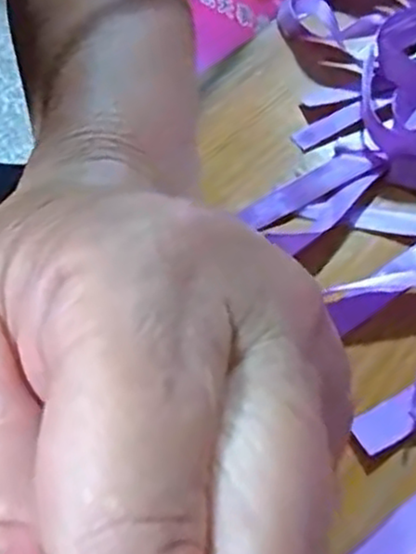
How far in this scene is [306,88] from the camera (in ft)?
0.918

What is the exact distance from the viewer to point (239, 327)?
0.349ft

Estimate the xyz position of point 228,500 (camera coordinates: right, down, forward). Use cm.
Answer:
(0.3, 2.8, 9.6)

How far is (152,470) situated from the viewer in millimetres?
91

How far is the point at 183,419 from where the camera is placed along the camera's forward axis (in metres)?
0.094

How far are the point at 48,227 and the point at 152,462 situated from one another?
0.042 meters

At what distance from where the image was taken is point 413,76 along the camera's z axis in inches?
9.94

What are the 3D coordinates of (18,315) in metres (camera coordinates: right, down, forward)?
(-0.030, 0.006, 0.117)

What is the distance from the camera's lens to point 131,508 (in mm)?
88

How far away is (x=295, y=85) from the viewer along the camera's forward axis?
28.3cm

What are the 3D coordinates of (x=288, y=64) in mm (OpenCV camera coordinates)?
(33, -88, 289)

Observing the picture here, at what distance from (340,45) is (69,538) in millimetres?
237

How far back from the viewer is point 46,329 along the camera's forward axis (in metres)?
0.105

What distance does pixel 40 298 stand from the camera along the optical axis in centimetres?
10.9
